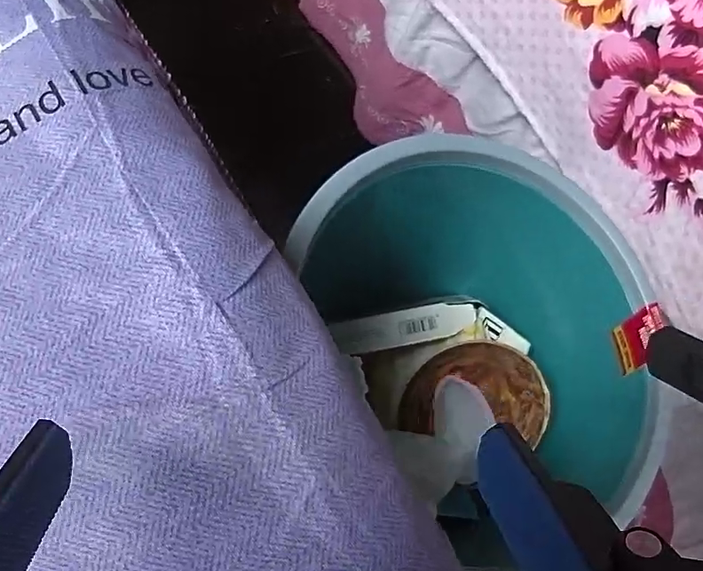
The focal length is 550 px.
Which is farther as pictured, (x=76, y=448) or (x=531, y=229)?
(x=531, y=229)

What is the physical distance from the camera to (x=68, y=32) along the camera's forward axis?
0.176 m

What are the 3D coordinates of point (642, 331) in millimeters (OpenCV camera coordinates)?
(179, 28, 299)

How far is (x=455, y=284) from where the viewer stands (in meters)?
0.406

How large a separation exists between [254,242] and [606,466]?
0.245 meters

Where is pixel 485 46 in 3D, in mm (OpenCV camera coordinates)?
(126, -212, 448)

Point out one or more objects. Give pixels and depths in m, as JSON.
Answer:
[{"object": "purple cloth", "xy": [107, 328], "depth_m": 0.147}]

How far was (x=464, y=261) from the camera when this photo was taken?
382 mm

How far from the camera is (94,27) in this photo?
185mm

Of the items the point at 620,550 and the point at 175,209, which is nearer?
the point at 620,550

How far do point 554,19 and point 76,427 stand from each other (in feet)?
1.405

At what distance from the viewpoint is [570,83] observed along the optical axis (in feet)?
1.306

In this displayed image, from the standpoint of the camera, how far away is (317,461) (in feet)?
0.489

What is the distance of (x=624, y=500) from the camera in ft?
0.809

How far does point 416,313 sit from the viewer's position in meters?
0.370

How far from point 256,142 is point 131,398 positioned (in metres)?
0.742

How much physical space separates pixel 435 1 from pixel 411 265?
26.3 centimetres
